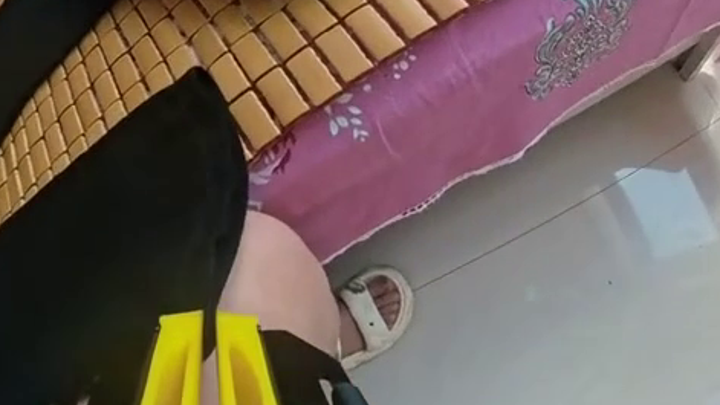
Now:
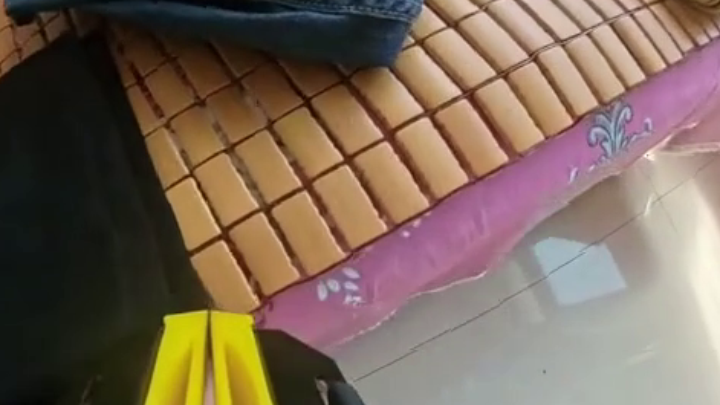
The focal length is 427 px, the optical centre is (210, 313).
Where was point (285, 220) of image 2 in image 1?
[296, 70]
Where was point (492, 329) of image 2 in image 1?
[559, 238]
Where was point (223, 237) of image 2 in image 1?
[252, 88]
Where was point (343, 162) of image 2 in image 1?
[337, 23]
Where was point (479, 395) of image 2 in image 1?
[546, 304]
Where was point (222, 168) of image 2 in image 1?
[251, 42]
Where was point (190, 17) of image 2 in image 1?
out of view
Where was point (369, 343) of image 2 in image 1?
[437, 251]
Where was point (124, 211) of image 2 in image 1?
[180, 82]
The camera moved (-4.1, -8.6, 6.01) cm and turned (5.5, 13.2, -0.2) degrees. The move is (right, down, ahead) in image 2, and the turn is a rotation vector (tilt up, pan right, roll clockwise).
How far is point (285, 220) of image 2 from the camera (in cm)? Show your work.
In image 1: (296, 70)
Lens distortion: too large to triangulate
Depth by eye ≈ 20.8 cm
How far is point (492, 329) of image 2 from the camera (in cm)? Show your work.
In image 1: (559, 238)
Lens distortion: too large to triangulate
Depth by eye ≈ 61.3 cm
